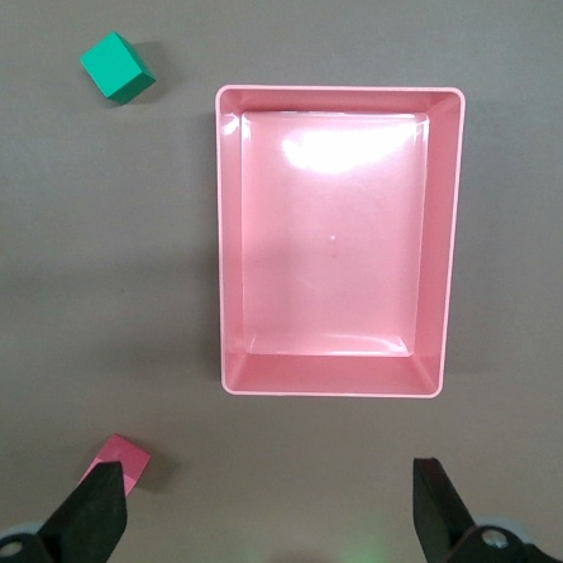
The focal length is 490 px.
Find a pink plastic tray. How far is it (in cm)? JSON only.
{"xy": [339, 177], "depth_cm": 57.6}
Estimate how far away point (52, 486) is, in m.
0.684
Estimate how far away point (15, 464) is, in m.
0.678
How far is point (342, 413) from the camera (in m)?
0.648
